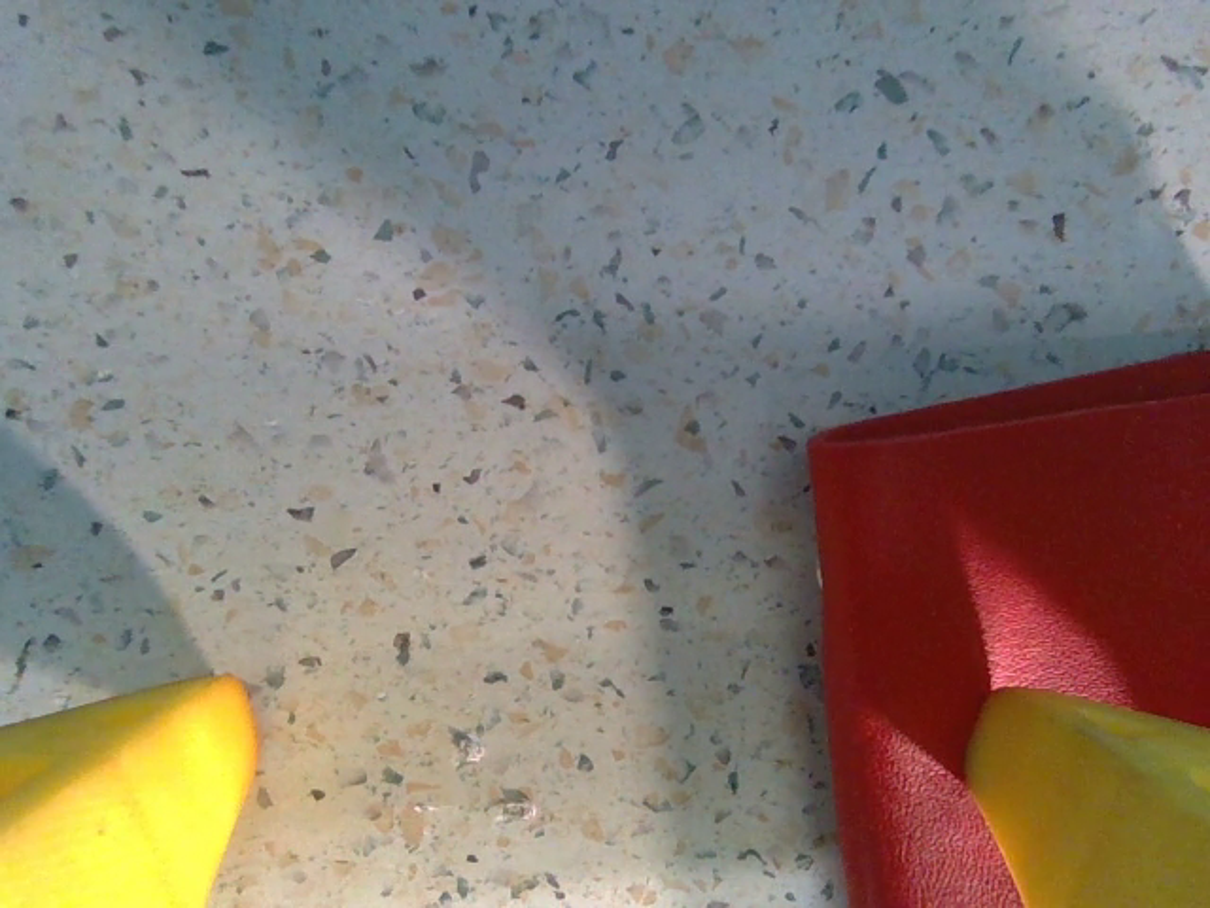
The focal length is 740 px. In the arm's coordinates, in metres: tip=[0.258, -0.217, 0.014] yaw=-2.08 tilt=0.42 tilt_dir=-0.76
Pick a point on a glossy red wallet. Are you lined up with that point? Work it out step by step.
Glossy red wallet: at (1014, 538)
Spot straight below the gripper: (610, 703)
Error right in the image ≈ 0.048 m
Error up in the image ≈ 0.025 m
Image right, in the arm's axes = (cos(yaw), sin(yaw)) = (cos(-2.08), sin(-2.08)) = (-0.487, -0.873)
Image up, in the arm's axes = (-sin(yaw), cos(yaw)) = (0.873, -0.487)
Move = error right * image right + error up * image up = 0.048 * (-0.487, -0.873) + 0.025 * (0.873, -0.487) = (-0.002, -0.054) m
Goal = tip + move = (0.258, -0.217) + (-0.002, -0.054) = (0.256, -0.271) m
Length of the move = sqrt((-0.002)^2 + (-0.054)^2) = 0.054 m
Lined up (within 0.02 m)? 0.054 >= 0.02, so no
